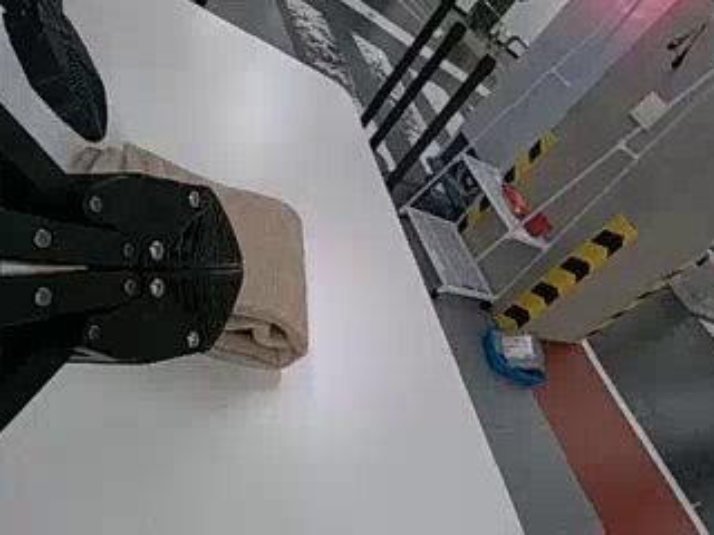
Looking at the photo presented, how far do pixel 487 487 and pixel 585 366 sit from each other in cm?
267.3

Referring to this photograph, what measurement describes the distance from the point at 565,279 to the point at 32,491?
2260mm

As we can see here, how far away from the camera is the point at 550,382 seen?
2406 mm

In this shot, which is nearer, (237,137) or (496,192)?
(237,137)

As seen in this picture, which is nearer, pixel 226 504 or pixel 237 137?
pixel 226 504

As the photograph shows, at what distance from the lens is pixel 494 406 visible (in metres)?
1.980

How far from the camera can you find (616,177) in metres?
1.931

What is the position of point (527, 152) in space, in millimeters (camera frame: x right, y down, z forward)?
(903, -608, 2479)

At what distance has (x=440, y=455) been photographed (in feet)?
1.493

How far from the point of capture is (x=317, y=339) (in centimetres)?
47.1

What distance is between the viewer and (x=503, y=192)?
2.259 meters

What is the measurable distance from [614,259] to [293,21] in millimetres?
2797

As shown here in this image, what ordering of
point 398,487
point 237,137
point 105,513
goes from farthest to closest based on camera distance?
point 237,137 > point 398,487 > point 105,513

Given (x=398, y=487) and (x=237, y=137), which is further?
(x=237, y=137)

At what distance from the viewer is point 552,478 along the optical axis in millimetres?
1890

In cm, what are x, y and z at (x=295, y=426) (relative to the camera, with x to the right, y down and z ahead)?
(-4.8, 12.7, 39.3)

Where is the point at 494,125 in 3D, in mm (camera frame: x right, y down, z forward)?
(747, -771, 2568)

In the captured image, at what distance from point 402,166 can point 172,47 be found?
189.1 cm

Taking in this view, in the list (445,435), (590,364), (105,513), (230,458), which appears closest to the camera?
(105,513)

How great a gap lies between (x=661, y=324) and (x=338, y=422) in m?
5.063

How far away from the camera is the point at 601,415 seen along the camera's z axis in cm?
250.0

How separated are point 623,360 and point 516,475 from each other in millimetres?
1935

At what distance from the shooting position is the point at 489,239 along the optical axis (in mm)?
2559
